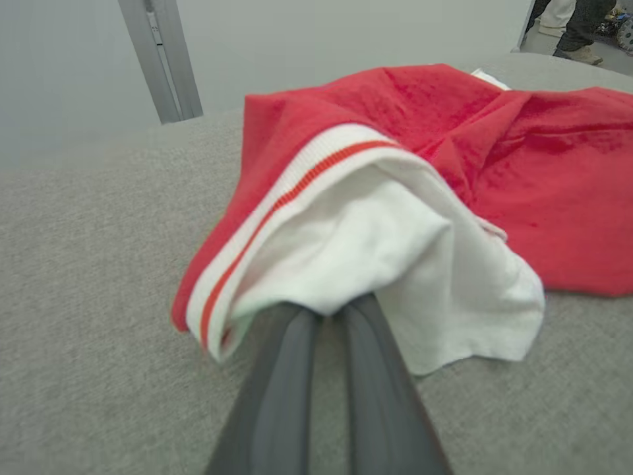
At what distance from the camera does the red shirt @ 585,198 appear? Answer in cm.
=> 16.4 cm
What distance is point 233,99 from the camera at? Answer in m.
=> 0.618 m
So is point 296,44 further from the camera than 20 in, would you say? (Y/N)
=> Y
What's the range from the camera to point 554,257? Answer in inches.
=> 5.8 in
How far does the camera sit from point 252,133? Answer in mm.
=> 124 mm
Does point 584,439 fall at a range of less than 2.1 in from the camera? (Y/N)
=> N
